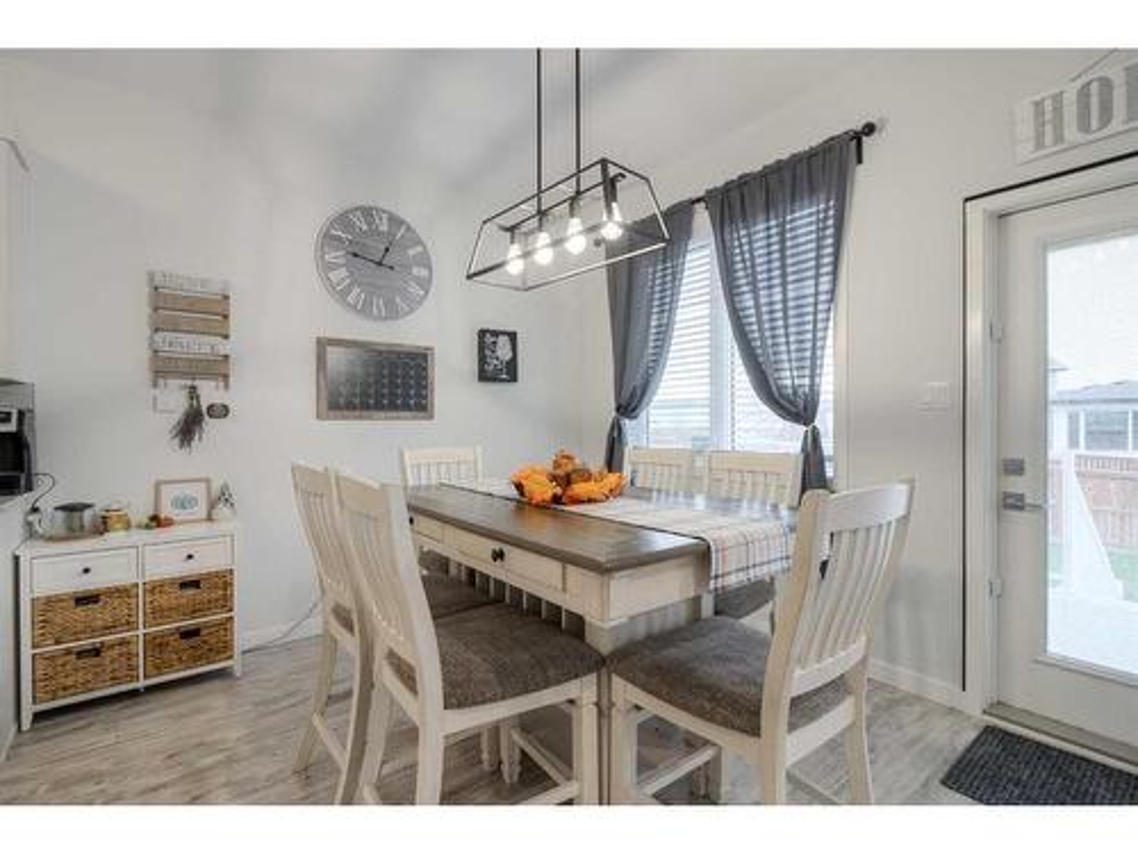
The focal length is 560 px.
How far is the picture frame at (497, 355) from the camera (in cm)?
359.2
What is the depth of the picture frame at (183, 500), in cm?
261.5
